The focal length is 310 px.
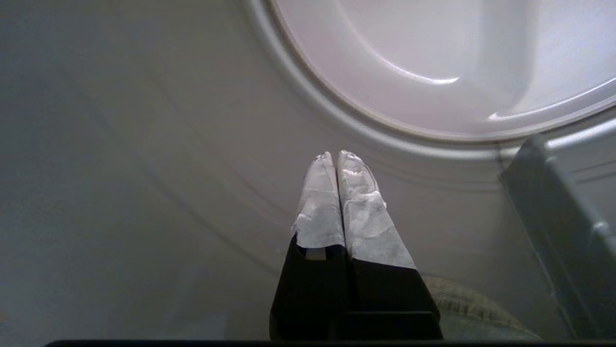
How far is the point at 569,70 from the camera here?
417mm

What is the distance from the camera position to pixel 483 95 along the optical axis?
1.519ft
